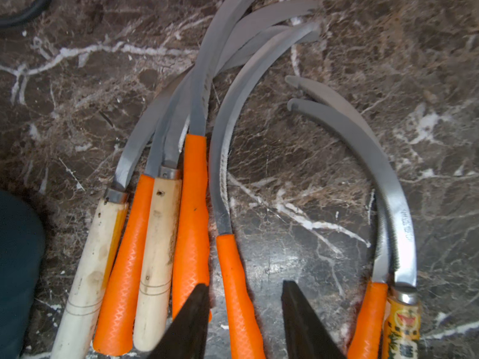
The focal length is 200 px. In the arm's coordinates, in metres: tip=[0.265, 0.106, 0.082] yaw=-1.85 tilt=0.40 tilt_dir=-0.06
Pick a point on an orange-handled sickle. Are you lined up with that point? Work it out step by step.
Orange-handled sickle: at (371, 340)
Spot straight below the gripper: (255, 235)
Error right in the image: about 0.093 m
Error up in the image: about -0.072 m
Image right, in the arm's axes = (cos(yaw), sin(yaw)) = (cos(-1.85), sin(-1.85)) = (-0.276, -0.961)
Image up, in the arm's axes = (-sin(yaw), cos(yaw)) = (0.961, -0.276)
Move = error right * image right + error up * image up = 0.093 * (-0.276, -0.961) + (-0.072) * (0.961, -0.276) = (-0.095, -0.070) m
Target = tip + move = (0.265, 0.106) + (-0.095, -0.070) = (0.170, 0.036) m
Length of the move = sqrt((-0.095)^2 + (-0.070)^2) = 0.118 m
Lined up (within 0.02 m)? 0.118 >= 0.02, so no
